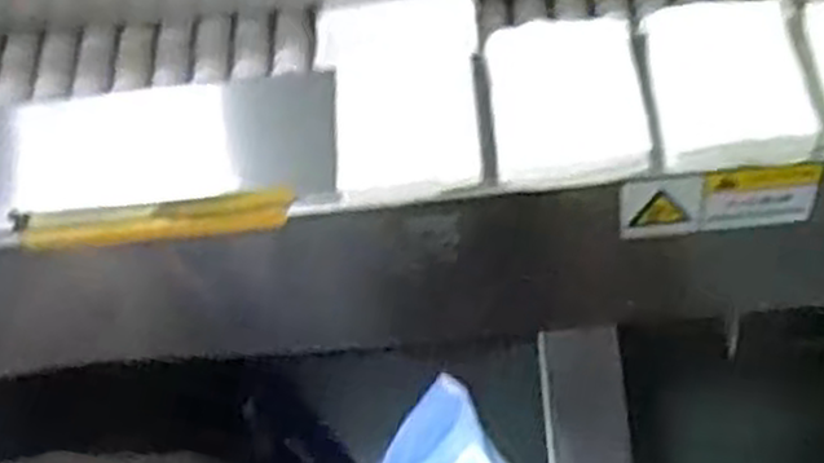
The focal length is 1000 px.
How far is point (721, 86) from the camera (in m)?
0.517
